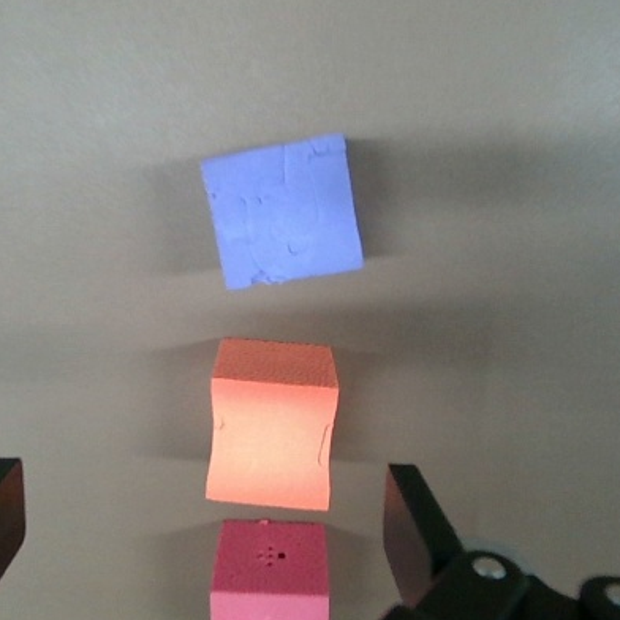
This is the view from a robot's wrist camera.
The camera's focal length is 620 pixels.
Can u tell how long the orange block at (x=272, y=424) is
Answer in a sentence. At its longest, the orange block at (x=272, y=424) measures roughly 83 mm.
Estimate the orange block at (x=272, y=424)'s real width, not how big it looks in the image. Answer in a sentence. The width of the orange block at (x=272, y=424) is 56 mm.
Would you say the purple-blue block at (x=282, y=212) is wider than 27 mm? yes
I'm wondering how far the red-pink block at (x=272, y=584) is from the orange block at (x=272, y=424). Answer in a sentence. The straight-line distance between the orange block at (x=272, y=424) and the red-pink block at (x=272, y=584) is 91 mm.
